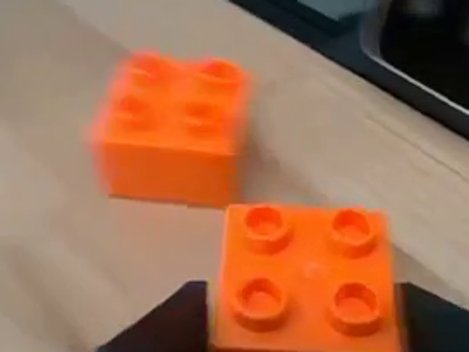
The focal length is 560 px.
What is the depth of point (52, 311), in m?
0.12
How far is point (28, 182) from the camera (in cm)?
14.2
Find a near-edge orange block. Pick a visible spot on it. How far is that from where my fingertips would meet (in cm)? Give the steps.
Where the fingertips would meet: at (298, 317), depth ≈ 11.0 cm
Near-edge orange block: at (304, 320), depth ≈ 9.5 cm
Ahead = object depth - fingertip depth = 9.5 - 11.0 = -1.5 cm
Right of the fingertips ≈ 0.0 cm
Down from the fingertips ≈ -0.2 cm
Distance = √(ahead² + right² + down²) = √((-1.5)² + 0.0² + (-0.2)²) = 1.5 cm
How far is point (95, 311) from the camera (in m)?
0.12
